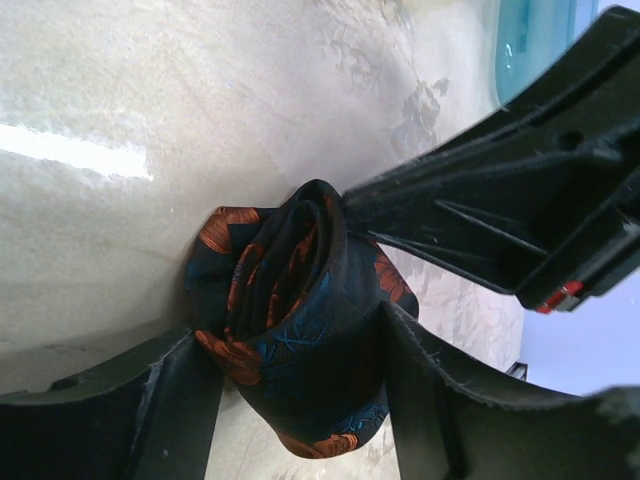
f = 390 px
Checking: how far is pixel column 266, row 339 from my camera right now? Roughly is fine. Answer in a sentence.
Answer: From the viewpoint of this photo, pixel column 266, row 339 is 107 millimeters away.
Report the depth value at pixel column 169, row 375. Roughly is fine. Answer in a sentence.
Answer: In this image, the depth of pixel column 169, row 375 is roughly 84 millimeters.
Pixel column 205, row 435 or pixel column 425, row 383: which one is nearer the camera? Answer in a sentence.
Answer: Of the two, pixel column 205, row 435 and pixel column 425, row 383, the one nearest the camera is pixel column 425, row 383.
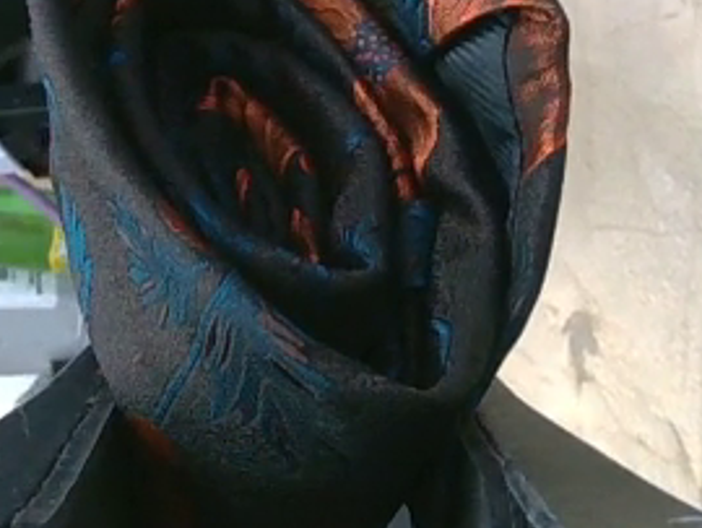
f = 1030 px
Checking: how far is pixel column 513, row 409 from my camera right now? Roughly is fine. Answer in a sentence.
Answer: From the viewpoint of this photo, pixel column 513, row 409 is 109 millimeters away.
Report the depth value at pixel column 48, row 487. Roughly is fine. Answer in a sentence.
Answer: In this image, the depth of pixel column 48, row 487 is roughly 84 millimeters.
Pixel column 417, row 50 or pixel column 586, row 188: which one is nearer the camera? Answer in a sentence.
Answer: Of the two, pixel column 417, row 50 and pixel column 586, row 188, the one nearest the camera is pixel column 417, row 50.
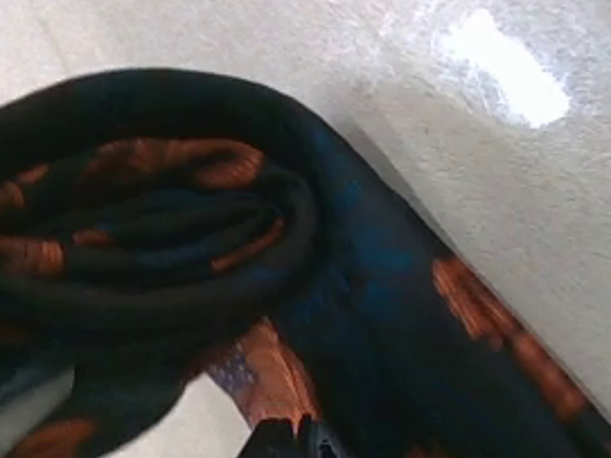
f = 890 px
Checking: how far is pixel column 170, row 276 from my camera right now? Roughly is fine. Answer in a sentence.
Answer: From the viewpoint of this photo, pixel column 170, row 276 is 124 millimeters away.
Report the depth value at pixel column 197, row 235. Roughly is fine. Answer in a sentence.
Answer: In this image, the depth of pixel column 197, row 235 is roughly 131 millimeters.
Pixel column 424, row 118 or pixel column 62, row 179: which one is nearer the camera? Answer in a sentence.
Answer: Of the two, pixel column 424, row 118 and pixel column 62, row 179, the one nearest the camera is pixel column 62, row 179.
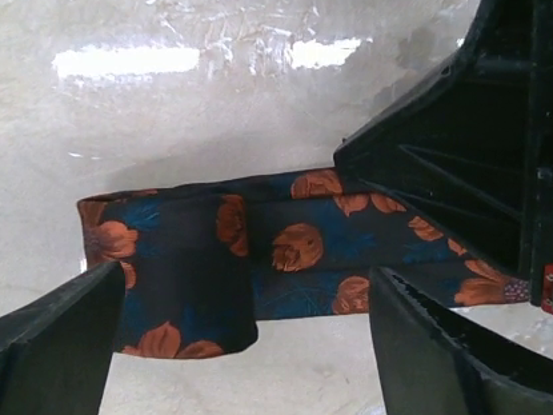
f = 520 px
Checking: how far is pixel column 265, row 63 from my camera right now? Roughly is fine. Answer in a sentence.
Answer: From the viewpoint of this photo, pixel column 265, row 63 is 227 millimeters away.
Report the depth value at pixel column 539, row 180. Roughly is fine. Answer in a sentence.
Answer: In this image, the depth of pixel column 539, row 180 is roughly 113 millimeters.
Pixel column 239, row 84 or pixel column 189, row 326: which one is nearer the camera? Answer in a sentence.
Answer: Of the two, pixel column 239, row 84 and pixel column 189, row 326, the one nearest the camera is pixel column 189, row 326.
